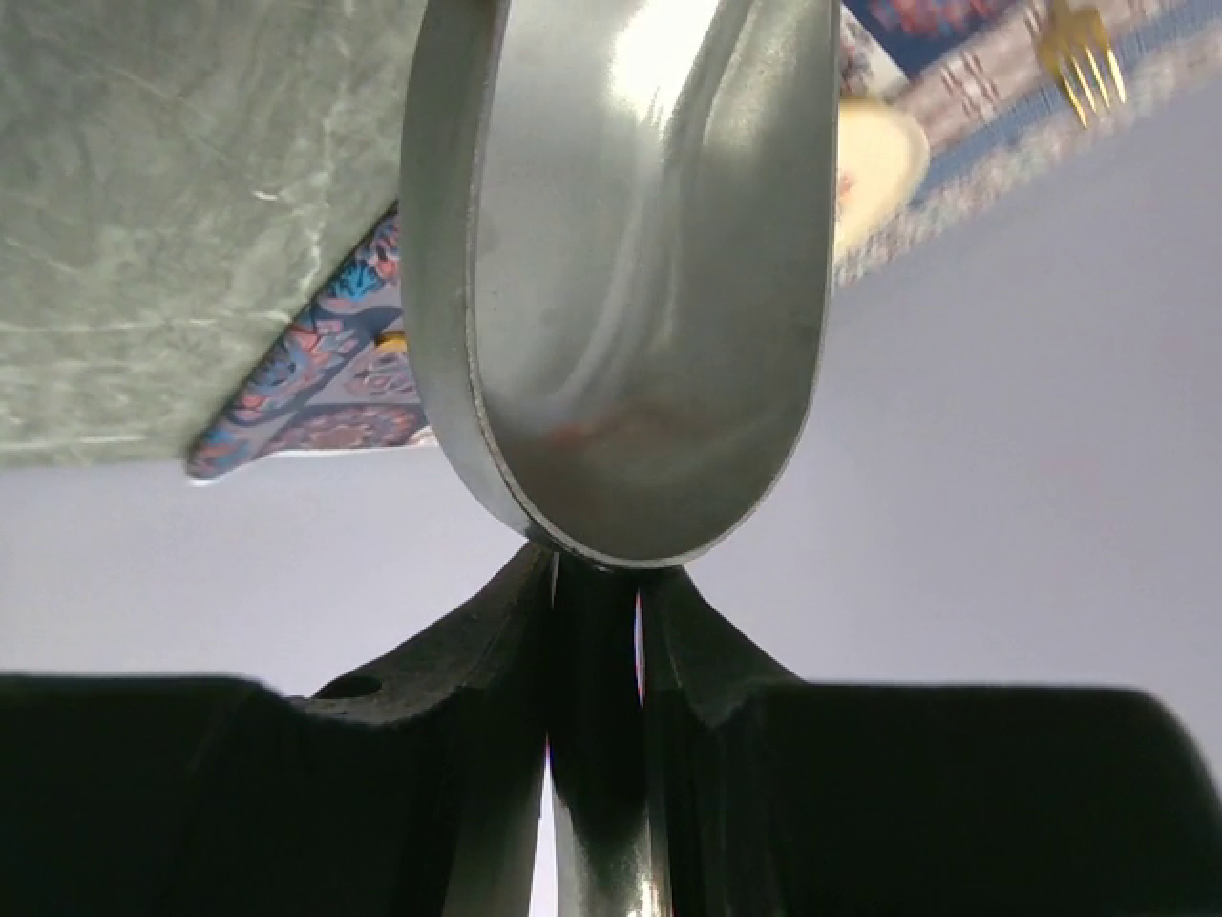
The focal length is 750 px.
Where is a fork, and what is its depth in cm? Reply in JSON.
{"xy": [1075, 39], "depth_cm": 35.0}
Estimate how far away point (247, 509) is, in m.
0.53
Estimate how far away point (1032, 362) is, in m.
0.52
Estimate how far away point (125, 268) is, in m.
0.28
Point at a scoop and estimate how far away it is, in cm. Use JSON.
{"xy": [617, 199], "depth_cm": 14.3}
